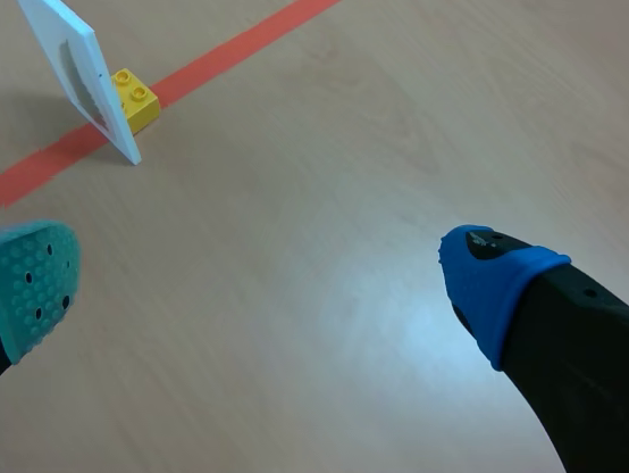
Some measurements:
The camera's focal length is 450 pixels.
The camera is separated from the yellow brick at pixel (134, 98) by 10.9 inches.
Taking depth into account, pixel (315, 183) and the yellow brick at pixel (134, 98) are 5.0 inches apart.
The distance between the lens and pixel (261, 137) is 11.9 inches.
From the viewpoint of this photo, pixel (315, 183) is 11.7 inches away.
